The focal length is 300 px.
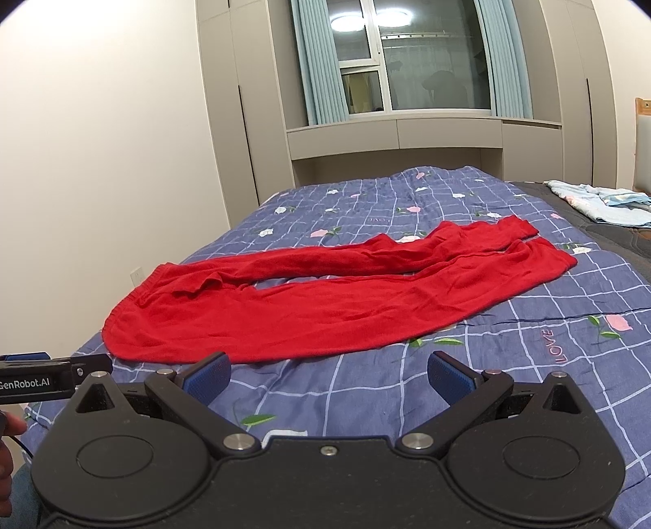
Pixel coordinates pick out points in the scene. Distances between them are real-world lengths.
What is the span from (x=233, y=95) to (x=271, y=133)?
1.279 feet

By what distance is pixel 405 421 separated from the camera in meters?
0.22

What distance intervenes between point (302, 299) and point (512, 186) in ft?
2.88

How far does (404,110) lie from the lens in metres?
2.14

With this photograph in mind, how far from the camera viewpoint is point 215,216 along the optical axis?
1.89 metres

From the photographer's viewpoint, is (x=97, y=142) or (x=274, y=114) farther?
(x=274, y=114)

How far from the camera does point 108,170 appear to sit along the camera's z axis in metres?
1.04

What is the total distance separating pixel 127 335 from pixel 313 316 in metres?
0.28

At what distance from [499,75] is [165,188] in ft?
7.74

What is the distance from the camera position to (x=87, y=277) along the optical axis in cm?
96.3

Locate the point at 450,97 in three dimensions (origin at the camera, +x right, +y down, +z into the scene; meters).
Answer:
(0.993, -1.505, 2.058)

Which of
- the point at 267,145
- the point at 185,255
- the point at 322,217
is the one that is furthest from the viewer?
the point at 267,145

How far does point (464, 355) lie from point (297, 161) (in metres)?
1.84

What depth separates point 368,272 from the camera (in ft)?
1.52

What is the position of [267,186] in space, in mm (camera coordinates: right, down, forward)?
(-407, -607, 1901)

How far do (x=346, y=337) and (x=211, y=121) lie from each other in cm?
199.0

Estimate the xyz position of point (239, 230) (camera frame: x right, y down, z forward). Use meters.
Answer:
(-0.261, -0.143, 0.846)

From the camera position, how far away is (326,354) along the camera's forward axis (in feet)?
1.04

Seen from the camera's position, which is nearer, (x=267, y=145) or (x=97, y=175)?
(x=97, y=175)

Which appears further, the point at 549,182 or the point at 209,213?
the point at 209,213

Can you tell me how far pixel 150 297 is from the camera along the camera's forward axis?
18.01 inches

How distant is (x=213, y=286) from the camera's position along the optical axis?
47.4 centimetres

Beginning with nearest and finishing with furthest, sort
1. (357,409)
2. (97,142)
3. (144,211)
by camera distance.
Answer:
(357,409)
(97,142)
(144,211)
